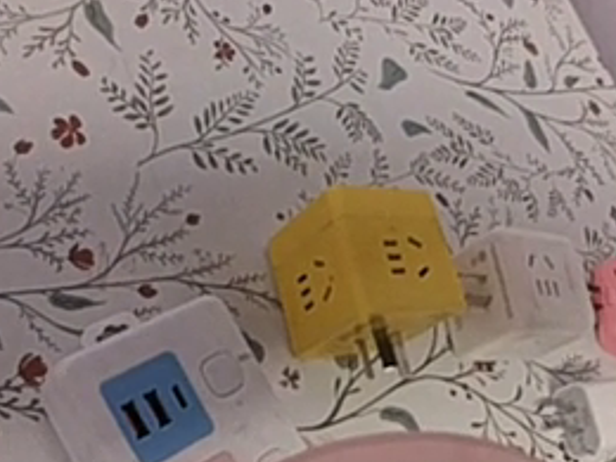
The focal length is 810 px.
I need the width of the yellow plug. Roughly is fine.
Answer:
8 centimetres
Report the depth value at the power strip at (164, 408). Roughly is fine.
Answer:
28 centimetres
How far is the power strip at (164, 408) to the yellow plug at (363, 266)? Roughly is fine.
Answer:
10 centimetres
